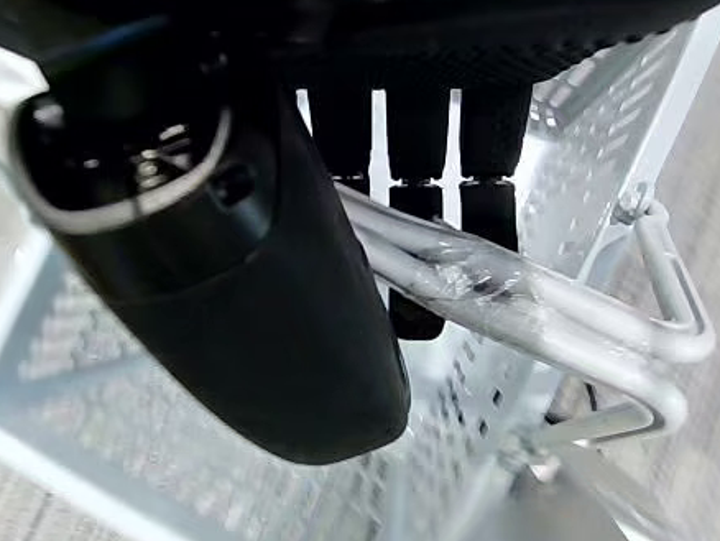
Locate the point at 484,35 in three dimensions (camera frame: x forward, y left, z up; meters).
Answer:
(0.063, -0.016, 0.031)

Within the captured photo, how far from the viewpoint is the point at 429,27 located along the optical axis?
0.198 feet

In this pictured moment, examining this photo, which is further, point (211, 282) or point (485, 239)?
point (485, 239)

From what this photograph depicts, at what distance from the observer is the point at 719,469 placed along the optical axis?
53.5 centimetres

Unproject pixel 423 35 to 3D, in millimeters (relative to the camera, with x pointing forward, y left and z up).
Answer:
(62, -8, 30)

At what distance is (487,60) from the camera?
73 millimetres

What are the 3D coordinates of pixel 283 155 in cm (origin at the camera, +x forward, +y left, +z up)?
(6.1, 0.9, 1.4)

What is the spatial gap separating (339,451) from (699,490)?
60.9 cm

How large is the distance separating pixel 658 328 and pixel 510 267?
0.047 metres

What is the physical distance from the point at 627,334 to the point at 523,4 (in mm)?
89

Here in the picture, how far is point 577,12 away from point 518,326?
2.68 inches

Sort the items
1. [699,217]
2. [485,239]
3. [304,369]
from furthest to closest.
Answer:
[699,217] → [485,239] → [304,369]

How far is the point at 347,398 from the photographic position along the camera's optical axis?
88mm

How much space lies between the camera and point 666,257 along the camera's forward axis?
0.506 feet

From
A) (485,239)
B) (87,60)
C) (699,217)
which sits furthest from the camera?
(699,217)

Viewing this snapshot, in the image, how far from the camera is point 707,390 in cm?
54.2

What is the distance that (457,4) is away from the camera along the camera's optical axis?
0.057 metres

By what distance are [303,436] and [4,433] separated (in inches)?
10.94

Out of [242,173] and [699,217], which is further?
[699,217]

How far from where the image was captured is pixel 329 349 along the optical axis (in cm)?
7.7

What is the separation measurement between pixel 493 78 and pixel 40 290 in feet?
0.963

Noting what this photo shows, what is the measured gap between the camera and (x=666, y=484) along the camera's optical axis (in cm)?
53.6
